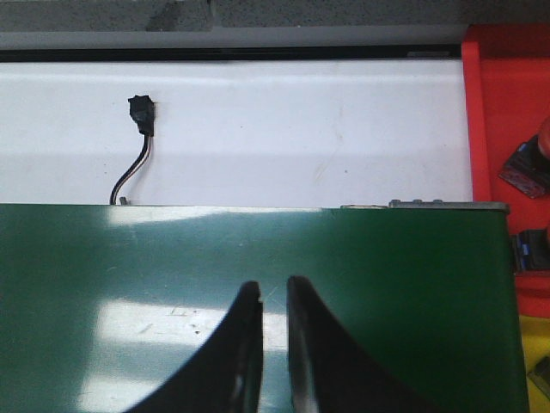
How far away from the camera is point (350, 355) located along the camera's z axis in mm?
75

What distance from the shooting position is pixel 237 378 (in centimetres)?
7.2

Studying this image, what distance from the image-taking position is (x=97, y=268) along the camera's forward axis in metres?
0.30

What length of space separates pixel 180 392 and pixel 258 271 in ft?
0.74

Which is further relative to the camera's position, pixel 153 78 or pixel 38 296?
pixel 153 78

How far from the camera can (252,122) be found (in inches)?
15.80

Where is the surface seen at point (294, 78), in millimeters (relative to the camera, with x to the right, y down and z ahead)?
(21, -114, 411)

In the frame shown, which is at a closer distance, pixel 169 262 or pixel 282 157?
pixel 169 262

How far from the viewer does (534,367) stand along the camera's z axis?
29.9 cm

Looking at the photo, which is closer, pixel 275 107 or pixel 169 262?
pixel 169 262

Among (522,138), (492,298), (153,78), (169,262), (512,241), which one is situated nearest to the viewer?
(492,298)

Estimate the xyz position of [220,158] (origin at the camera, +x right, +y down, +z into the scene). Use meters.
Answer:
(-0.048, -0.035, 0.393)

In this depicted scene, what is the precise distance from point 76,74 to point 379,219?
347 millimetres

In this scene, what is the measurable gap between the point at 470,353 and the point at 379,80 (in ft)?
0.81

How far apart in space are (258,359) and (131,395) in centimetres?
20.3

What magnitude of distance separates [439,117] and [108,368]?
330 mm

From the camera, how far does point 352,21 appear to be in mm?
351

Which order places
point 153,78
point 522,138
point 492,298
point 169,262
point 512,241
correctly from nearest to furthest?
point 492,298 → point 169,262 → point 512,241 → point 522,138 → point 153,78

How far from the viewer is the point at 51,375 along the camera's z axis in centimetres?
28.2

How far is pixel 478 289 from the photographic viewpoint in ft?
0.88

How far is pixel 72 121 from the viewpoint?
1.395 ft

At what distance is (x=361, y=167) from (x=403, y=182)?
0.04 meters

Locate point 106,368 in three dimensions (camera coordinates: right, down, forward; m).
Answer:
(-0.108, 0.113, 0.280)
